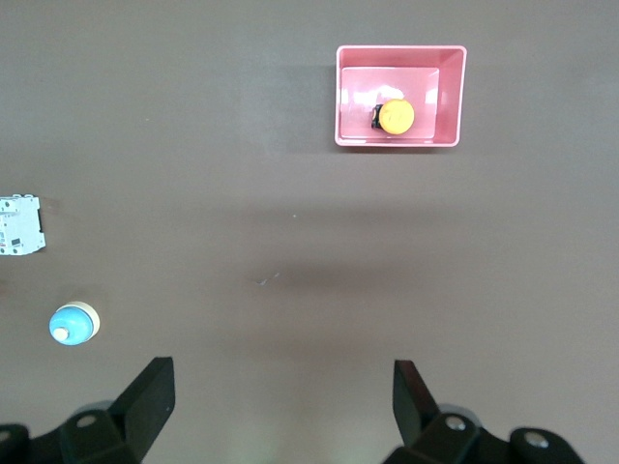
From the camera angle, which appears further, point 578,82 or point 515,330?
point 515,330

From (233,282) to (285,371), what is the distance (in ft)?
0.544

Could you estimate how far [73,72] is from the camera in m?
0.490

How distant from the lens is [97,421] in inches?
4.19

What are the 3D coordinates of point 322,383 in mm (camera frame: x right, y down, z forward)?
(17, 237, 590)

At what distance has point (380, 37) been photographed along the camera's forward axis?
1.555ft

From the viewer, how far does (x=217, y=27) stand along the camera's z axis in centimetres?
47.5

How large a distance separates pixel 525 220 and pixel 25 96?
707 mm

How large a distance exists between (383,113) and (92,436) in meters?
0.396

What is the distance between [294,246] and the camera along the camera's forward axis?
0.539 m

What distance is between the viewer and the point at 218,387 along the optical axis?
1.954 feet

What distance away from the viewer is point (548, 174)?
50.9 cm

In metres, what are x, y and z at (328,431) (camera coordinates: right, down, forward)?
(0.027, 0.326, 0.611)

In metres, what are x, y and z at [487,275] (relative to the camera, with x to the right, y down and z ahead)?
(0.257, 0.062, 0.544)

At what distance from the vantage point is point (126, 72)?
489mm

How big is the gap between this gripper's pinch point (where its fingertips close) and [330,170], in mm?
381

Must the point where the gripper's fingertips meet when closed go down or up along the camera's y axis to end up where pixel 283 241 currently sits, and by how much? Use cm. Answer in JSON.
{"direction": "up", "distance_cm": 4.9}

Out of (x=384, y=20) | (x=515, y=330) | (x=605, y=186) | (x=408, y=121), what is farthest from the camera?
(x=515, y=330)

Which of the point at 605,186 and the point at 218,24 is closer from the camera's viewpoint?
the point at 218,24

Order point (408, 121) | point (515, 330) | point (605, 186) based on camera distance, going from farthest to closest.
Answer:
point (515, 330) > point (605, 186) > point (408, 121)

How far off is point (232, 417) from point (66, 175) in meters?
0.447

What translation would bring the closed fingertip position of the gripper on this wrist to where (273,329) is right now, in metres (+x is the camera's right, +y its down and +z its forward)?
(-0.048, 0.086, 0.406)

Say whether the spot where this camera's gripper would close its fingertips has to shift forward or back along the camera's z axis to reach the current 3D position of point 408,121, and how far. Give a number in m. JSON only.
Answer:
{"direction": "forward", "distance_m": 0.253}

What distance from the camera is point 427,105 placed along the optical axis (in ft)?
1.609

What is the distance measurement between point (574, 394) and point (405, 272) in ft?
1.132

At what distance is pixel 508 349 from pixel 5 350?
2.584 feet

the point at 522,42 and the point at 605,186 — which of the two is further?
the point at 605,186
